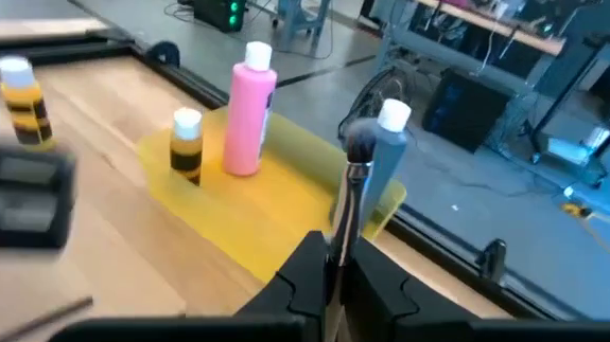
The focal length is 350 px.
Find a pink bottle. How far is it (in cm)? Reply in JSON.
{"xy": [249, 106], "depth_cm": 39.1}
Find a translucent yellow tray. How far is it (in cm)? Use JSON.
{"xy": [284, 213], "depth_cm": 42.2}
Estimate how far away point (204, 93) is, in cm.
57.0
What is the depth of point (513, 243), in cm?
192.0
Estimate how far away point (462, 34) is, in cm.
270.7
